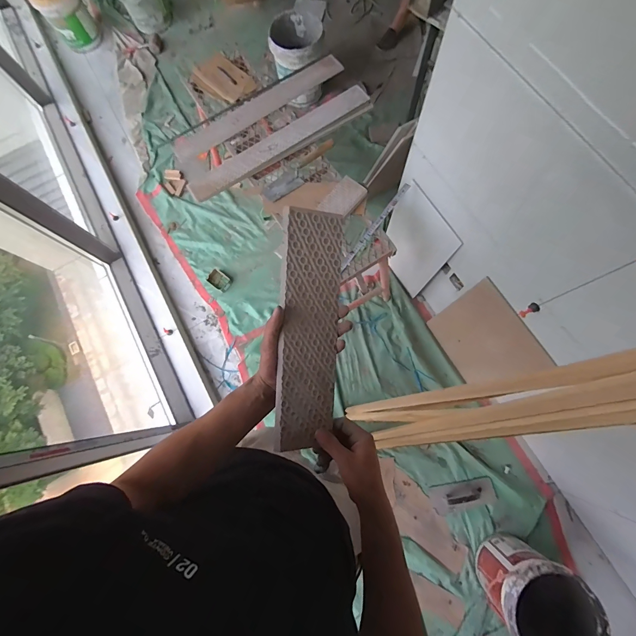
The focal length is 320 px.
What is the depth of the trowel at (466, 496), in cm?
148.0
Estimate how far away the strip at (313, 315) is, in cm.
53.2
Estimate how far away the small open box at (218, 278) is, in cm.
178.4
